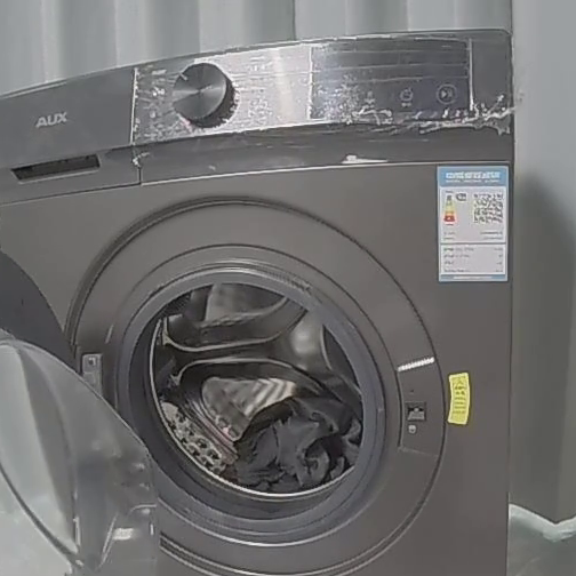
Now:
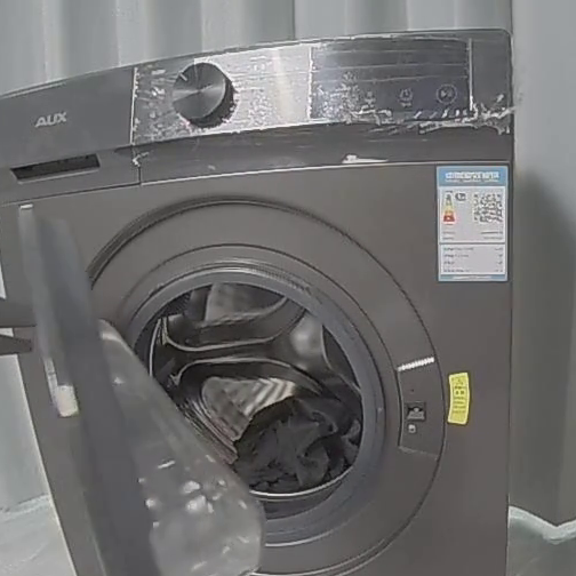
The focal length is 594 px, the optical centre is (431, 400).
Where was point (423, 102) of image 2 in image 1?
[423, 102]
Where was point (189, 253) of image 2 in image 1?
[189, 253]
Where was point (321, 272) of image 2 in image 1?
[321, 272]
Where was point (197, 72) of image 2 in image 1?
[197, 72]
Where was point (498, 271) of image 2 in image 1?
[498, 271]
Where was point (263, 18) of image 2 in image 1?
[263, 19]
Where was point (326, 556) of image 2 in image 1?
[326, 556]
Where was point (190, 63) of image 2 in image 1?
[190, 63]
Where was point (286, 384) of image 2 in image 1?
[286, 384]
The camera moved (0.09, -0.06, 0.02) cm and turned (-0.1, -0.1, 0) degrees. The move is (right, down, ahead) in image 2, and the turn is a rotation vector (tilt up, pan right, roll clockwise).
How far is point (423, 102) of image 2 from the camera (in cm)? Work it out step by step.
In image 1: (423, 102)
Lens distortion: too large to triangulate
Depth by eye ≈ 50.9 cm
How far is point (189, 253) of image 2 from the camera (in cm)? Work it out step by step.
In image 1: (189, 253)
Lens distortion: too large to triangulate
Depth by eye ≈ 58.8 cm
